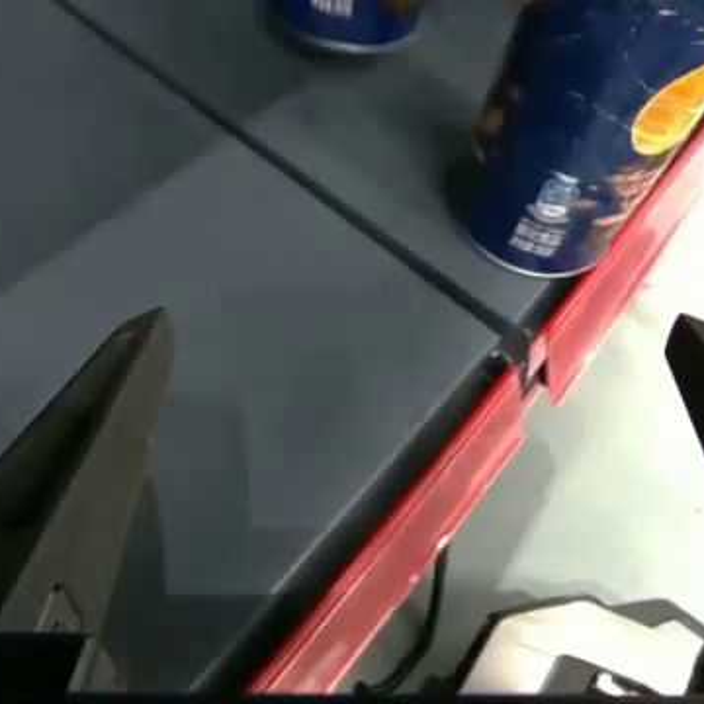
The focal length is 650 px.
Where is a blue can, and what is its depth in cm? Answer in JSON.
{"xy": [618, 65], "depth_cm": 17.8}
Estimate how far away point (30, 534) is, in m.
0.077
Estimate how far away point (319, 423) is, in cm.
20.9
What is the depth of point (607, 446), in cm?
132.2
